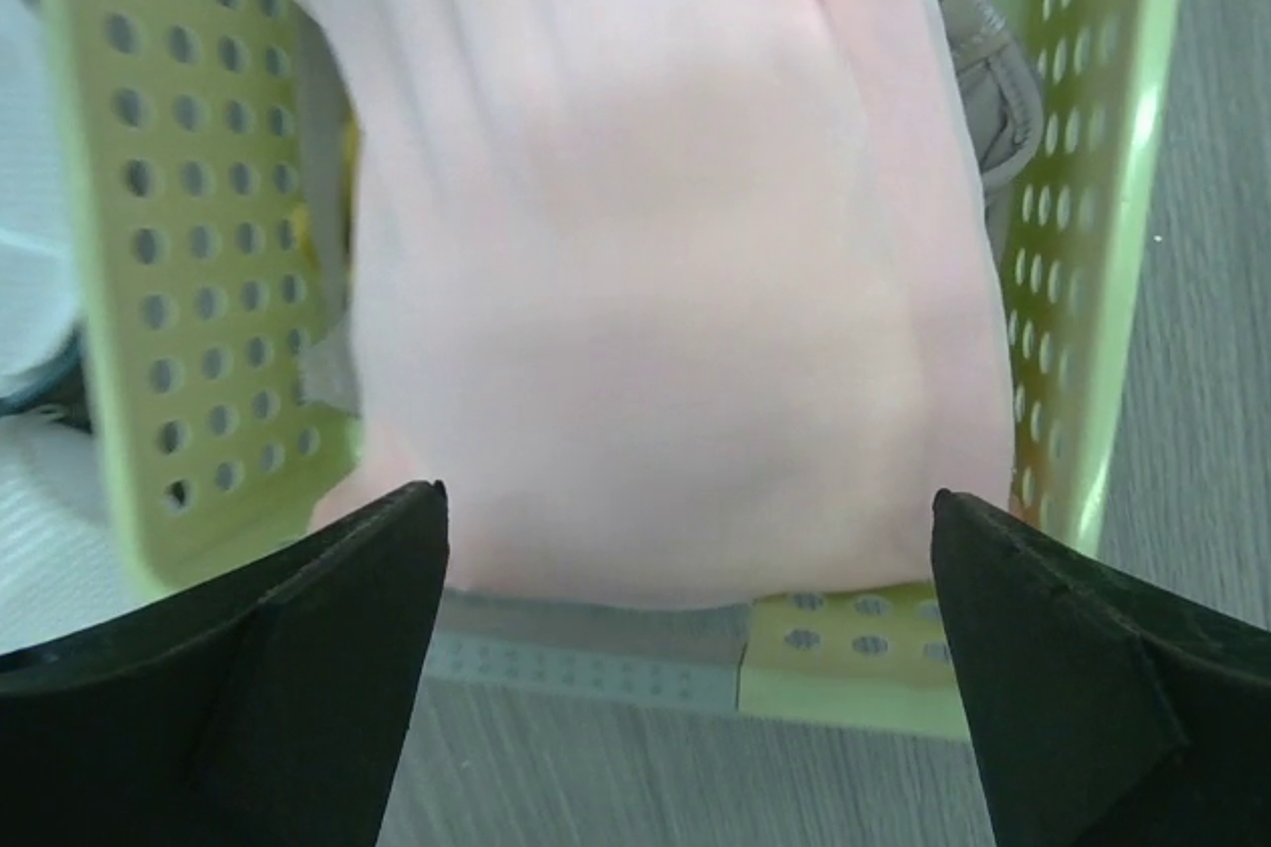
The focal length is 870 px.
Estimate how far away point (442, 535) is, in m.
0.146
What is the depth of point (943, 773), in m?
0.268
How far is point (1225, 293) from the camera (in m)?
0.222
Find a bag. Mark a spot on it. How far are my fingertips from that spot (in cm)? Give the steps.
Where the fingertips would meet: at (686, 503), depth ~ 14.9 cm
Bag: at (680, 357), depth ~ 18.0 cm
Forward = object depth - fingertip depth = 18.0 - 14.9 = 3.1 cm
Right of the fingertips ~ -0.2 cm
Down from the fingertips ~ -2.6 cm
Distance = sqrt(forward**2 + right**2 + down**2) = sqrt(3.1**2 + (-0.2)**2 + (-2.6)**2) = 4.1 cm
